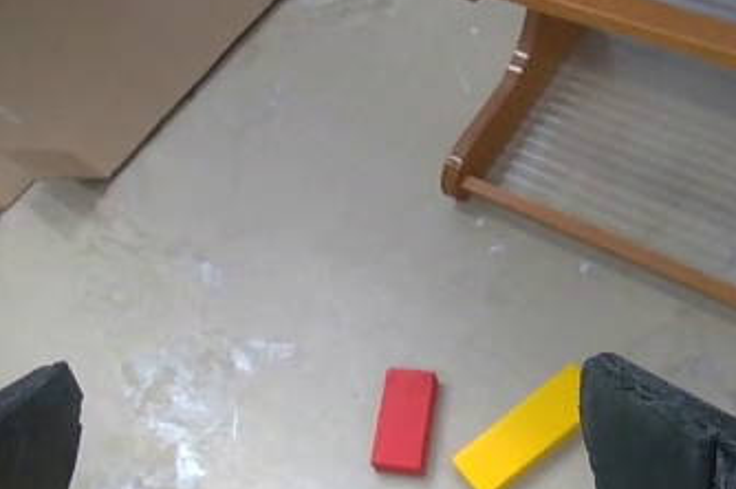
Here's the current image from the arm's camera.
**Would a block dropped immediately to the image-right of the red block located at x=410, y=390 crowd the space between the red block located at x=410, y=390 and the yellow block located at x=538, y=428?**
yes

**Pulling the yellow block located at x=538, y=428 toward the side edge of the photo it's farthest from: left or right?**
left

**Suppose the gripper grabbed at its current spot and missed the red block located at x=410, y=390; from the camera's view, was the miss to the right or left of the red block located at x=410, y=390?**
left

